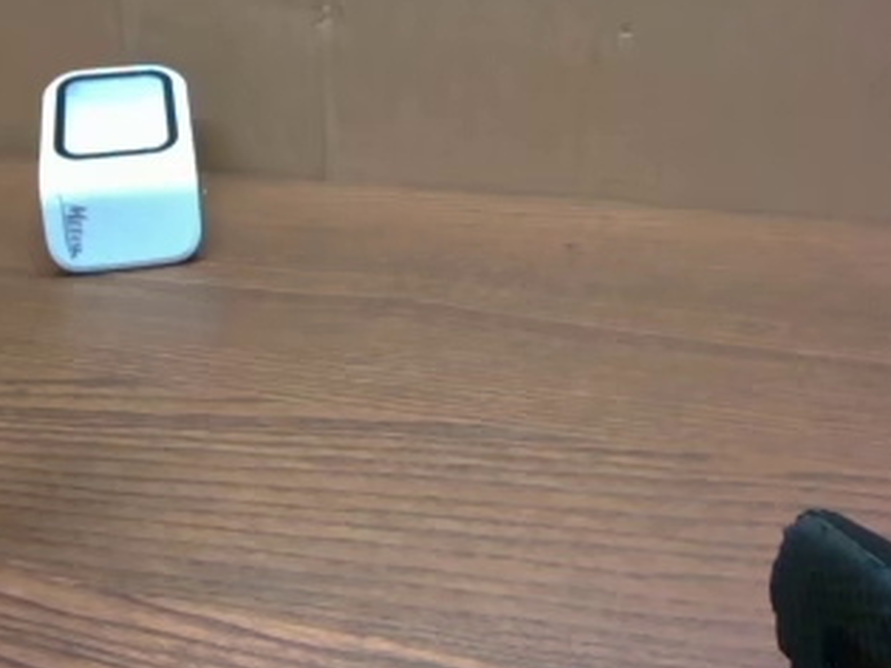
### Does the white scanner at (114, 151) fit in 20 centimetres of space side to side? True or false?
True

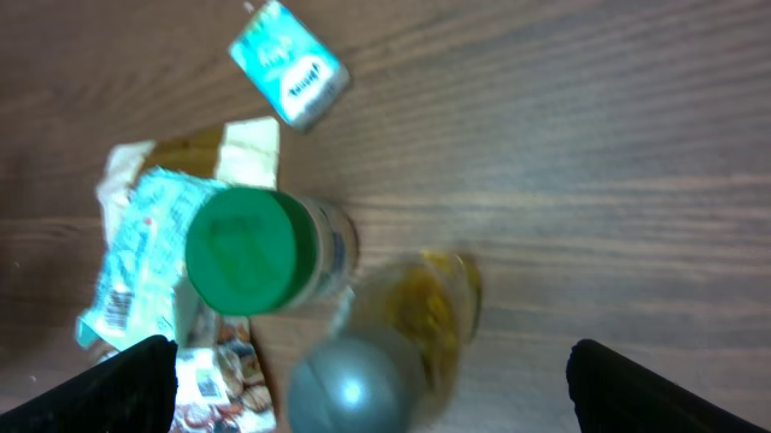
### Does the green-lidded jar at (271, 239) fit in 2 centimetres of space side to side? True or false?
False

